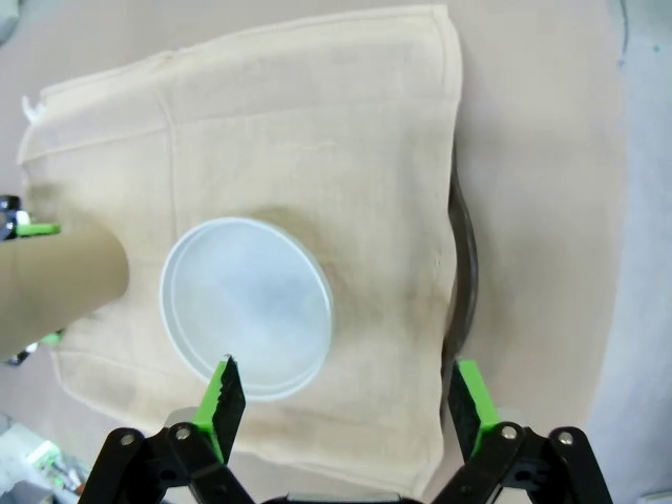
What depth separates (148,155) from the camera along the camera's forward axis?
10.41 inches

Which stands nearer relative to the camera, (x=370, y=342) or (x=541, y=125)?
(x=541, y=125)

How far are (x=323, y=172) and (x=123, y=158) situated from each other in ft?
0.56

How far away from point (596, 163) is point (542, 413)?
0.19 metres

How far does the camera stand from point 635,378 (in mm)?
223

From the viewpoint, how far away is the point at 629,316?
217 millimetres

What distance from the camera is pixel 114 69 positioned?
26.7 centimetres

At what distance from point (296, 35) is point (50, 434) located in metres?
0.62

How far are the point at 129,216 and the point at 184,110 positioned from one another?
0.10 meters

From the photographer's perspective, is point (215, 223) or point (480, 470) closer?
point (480, 470)

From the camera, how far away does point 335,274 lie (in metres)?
0.25

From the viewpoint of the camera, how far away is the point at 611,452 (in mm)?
238

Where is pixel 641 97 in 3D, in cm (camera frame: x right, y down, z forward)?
(21.0, -11.2, 18.5)

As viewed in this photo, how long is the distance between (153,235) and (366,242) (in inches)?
6.65

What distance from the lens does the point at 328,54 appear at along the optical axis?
0.21 meters

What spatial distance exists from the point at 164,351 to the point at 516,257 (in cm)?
28.6

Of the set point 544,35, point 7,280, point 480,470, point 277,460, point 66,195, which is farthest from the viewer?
point 66,195

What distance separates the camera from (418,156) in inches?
8.58

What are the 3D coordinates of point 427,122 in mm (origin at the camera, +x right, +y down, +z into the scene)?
(53, -80, 209)

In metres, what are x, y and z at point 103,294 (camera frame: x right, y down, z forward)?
(-0.189, 0.028, 0.268)

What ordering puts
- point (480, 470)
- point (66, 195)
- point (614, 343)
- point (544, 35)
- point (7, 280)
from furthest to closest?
point (66, 195), point (614, 343), point (544, 35), point (7, 280), point (480, 470)

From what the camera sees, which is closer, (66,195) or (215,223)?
(215,223)

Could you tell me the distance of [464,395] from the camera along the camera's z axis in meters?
0.12
